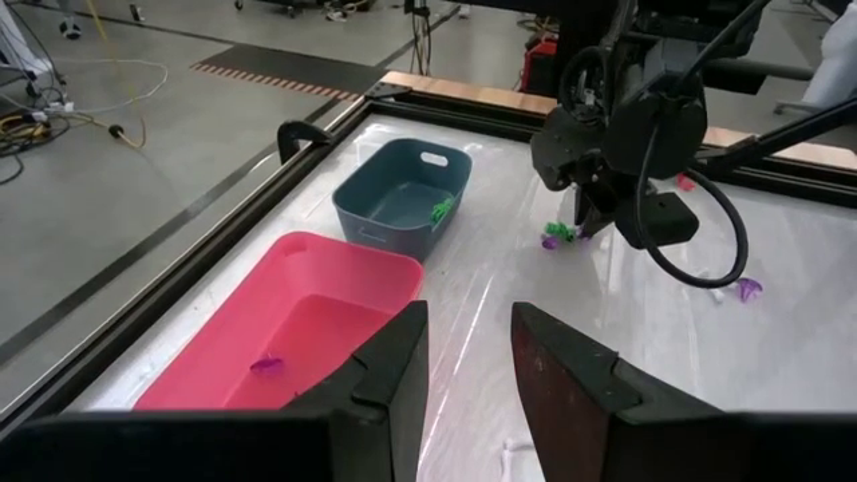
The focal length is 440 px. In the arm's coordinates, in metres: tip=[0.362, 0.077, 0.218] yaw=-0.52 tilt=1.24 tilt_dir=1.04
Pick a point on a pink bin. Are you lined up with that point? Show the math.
Pink bin: at (326, 288)
Going straight down, the gripper lands: below the picture
Offset right in the picture ≈ -0.098 m
Offset up in the picture ≈ 0.205 m
Picture right, in the arm's axes = (cos(yaw), sin(yaw)) = (cos(-0.52), sin(-0.52)) = (0.868, -0.497)
Picture up, in the arm's axes = (-sin(yaw), cos(yaw)) = (0.497, 0.868)
Move = offset right * picture right + offset up * picture up = -0.098 * (0.868, -0.497) + 0.205 * (0.497, 0.868) = (0.017, 0.227) m
Goal = tip + move = (0.362, 0.077) + (0.017, 0.227) = (0.379, 0.304) m
Distance to move = sqrt(0.017^2 + 0.227^2) = 0.228 m
Lined up (within 0.02 m)? 0.228 >= 0.02, so no
